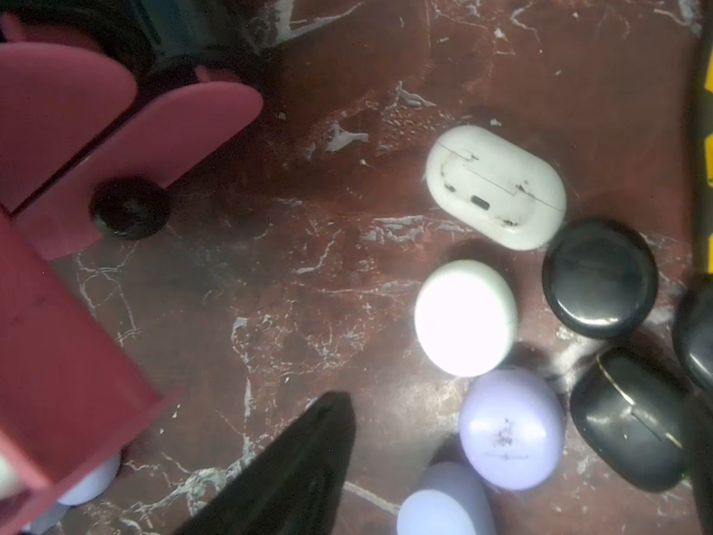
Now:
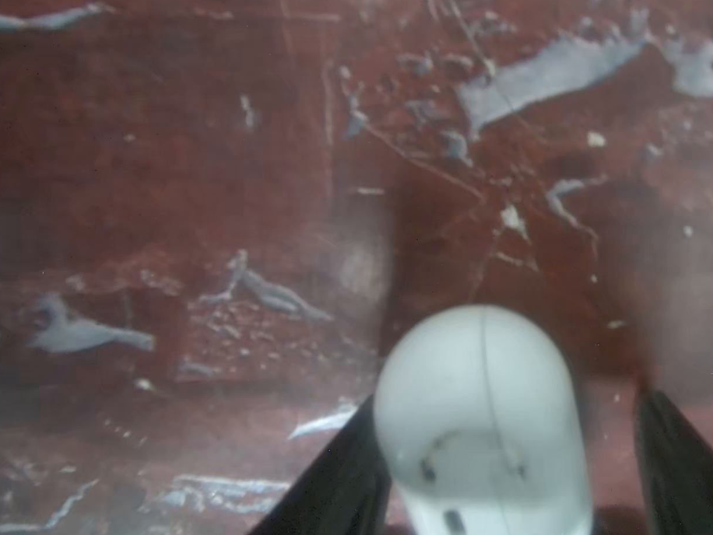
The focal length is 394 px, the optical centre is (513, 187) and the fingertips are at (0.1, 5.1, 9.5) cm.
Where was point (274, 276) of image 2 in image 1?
[412, 89]
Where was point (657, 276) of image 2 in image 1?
[569, 41]
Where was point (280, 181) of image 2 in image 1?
[413, 45]
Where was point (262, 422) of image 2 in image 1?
[408, 175]
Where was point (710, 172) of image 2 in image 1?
out of view
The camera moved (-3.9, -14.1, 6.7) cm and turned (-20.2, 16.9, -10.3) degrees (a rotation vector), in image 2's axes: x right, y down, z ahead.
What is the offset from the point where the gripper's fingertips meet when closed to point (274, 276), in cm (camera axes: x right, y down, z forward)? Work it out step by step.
Match in image 1: (412, 89)
Lens distortion: small
Without the rotation = (412, 89) rotated by (20.2, -16.9, 10.3) degrees = (279, -147)
Shift in y = -147 - 276 = -423 px
Pixels from centre = -147 - 187 = -334 px
Depth = (focal length · move down - pixels from centre · move ahead) / shift = (394 · (-14.1) - (-334) · 6.7) / (-423) = (-5555.4 - (-2237.8)) / (-423) = -3317.6 / (-423) = 7.8 cm
Right of the camera = (x - centre x) · depth / focal length = (274 - 513) · 7.8 / 394 = -4.7 cm
Down from the camera = (y - centre y) · depth / focal length = (276 - 187) · 7.8 / 394 = 1.8 cm
From the fingertips = (right, down, depth) - fingertips = (-4.7, 1.8, 7.8) - (0.1, 5.1, 9.5) = (-4.8, -3.3, -1.7) cm
Between the fingers? no
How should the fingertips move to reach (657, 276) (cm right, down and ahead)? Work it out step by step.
Match in image 1: (569, 41)
Lens distortion: small
Without the rotation = (569, 41) rotated by (20.2, -16.9, 10.3) degrees = (496, -142)
Shift in y = -142 - 276 = -418 px
Pixels from centre = -142 - 187 = -329 px
Depth = (focal length · move down - pixels from centre · move ahead) / shift = (394 · (-14.1) - (-329) · 6.7) / (-418) = (-5555.4 - (-2204.3)) / (-418) = -3351.1 / (-418) = 8.0 cm
Right of the camera = (x - centre x) · depth / focal length = (657 - 513) · 8.0 / 394 = 2.9 cm
Down from the camera = (y - centre y) · depth / focal length = (276 - 187) · 8.0 / 394 = 1.8 cm
From the fingertips = (right, down, depth) - fingertips = (2.9, 1.8, 8.0) - (0.1, 5.1, 9.5) = (2.8, -3.3, -1.5) cm
Between the fingers? no
